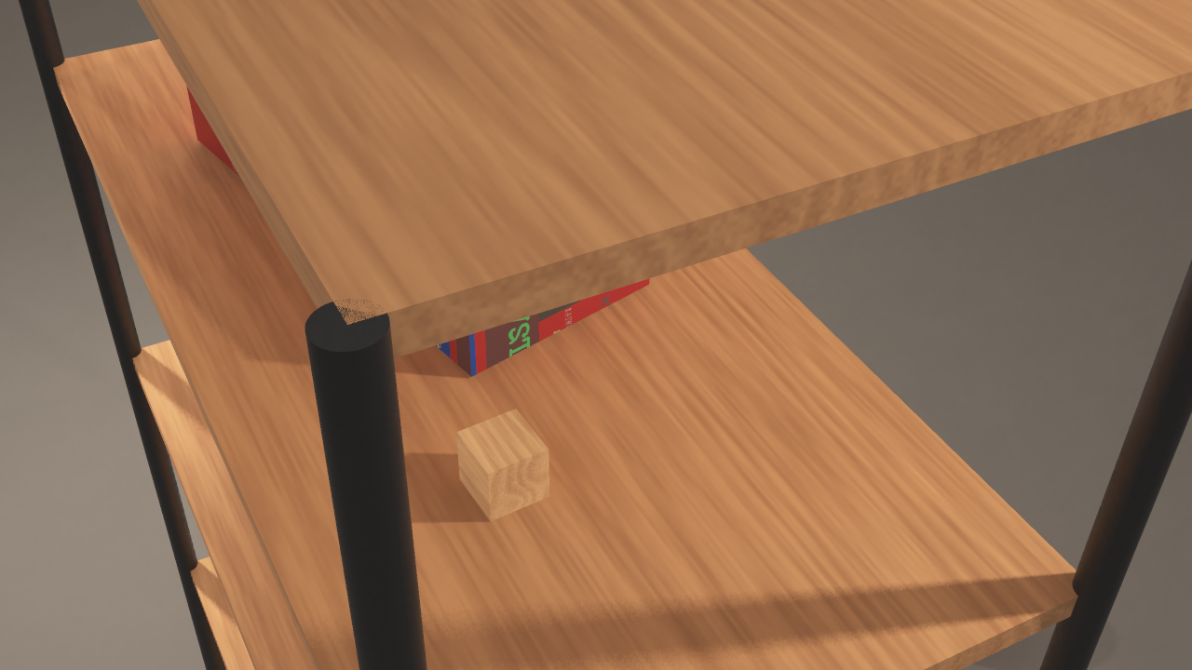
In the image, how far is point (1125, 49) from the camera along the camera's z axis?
25.9 centimetres

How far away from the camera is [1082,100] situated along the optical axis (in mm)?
244

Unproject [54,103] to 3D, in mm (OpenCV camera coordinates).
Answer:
(-240, -103, 598)

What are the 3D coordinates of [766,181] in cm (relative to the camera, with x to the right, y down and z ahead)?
(2.8, -2.5, 22.2)

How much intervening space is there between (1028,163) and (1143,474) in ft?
4.020

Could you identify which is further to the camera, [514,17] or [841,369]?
[841,369]

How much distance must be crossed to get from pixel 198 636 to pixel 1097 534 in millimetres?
632

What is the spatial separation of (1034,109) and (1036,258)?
1171mm

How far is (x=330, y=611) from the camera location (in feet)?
1.186

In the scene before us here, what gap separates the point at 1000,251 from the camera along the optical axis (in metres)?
1.361

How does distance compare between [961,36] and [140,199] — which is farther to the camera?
[140,199]

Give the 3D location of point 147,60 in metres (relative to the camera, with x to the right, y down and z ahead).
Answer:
(-0.198, -0.121, 0.593)

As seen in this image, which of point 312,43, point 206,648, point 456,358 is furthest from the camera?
point 206,648

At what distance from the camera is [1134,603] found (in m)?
1.017

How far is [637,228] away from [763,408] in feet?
0.733

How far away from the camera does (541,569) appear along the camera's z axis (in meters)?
0.374

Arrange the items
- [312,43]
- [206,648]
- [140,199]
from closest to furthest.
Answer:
[312,43] < [140,199] < [206,648]

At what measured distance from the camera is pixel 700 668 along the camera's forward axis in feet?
1.146

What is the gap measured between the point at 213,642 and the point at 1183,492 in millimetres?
771

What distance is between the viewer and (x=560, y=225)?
211 millimetres

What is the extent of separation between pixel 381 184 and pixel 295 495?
0.643 ft

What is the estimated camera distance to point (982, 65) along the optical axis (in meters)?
0.253
